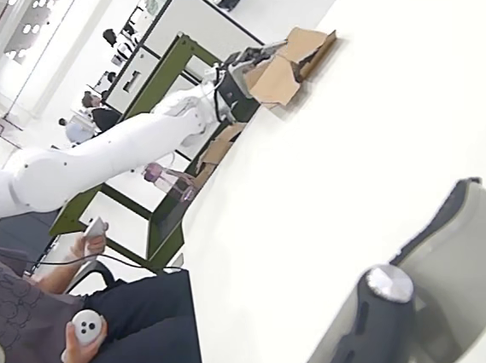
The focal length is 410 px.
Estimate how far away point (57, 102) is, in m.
6.542
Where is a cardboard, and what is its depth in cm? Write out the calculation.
Pixel: (276, 79)
Edges: (256, 100), (323, 33)
Size in pixels = √((323 − 256)² + (100 − 33)²) = 95 px
Actual size ≈ 14.5 cm
Depth = focal length × actual size / size in pixels = 410 × 14.5 / 95 = 62.6 cm
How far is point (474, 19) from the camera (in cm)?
37.2
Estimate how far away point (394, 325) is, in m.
0.071
